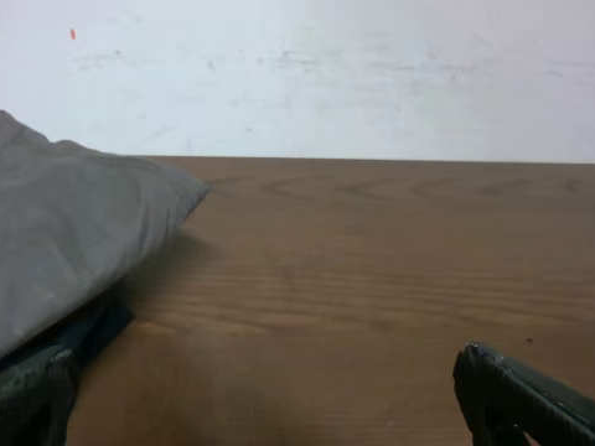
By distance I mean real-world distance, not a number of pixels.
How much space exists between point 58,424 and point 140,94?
52.5 cm

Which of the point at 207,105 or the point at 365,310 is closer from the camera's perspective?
the point at 365,310

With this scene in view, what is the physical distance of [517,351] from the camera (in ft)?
1.088

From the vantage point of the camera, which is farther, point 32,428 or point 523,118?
point 523,118

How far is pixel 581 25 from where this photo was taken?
0.575 m

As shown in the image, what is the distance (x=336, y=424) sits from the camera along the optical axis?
261 millimetres

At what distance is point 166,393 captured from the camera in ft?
0.869

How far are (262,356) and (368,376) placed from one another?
79 mm

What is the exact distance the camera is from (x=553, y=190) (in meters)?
0.603

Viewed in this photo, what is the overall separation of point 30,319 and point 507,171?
65.9 centimetres

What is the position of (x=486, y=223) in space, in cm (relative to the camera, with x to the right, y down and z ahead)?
(22.8, 0.1, 50.3)

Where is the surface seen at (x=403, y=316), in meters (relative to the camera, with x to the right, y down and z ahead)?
(0.090, 0.080, 0.352)

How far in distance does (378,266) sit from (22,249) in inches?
11.99

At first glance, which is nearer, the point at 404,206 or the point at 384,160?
the point at 404,206

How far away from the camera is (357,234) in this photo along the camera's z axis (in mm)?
454

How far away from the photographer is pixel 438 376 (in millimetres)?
303

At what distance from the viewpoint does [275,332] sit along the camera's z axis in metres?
0.321

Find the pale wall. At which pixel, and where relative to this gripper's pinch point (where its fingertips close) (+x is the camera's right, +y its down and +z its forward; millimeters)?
(365,74), offset (100, -238, 468)
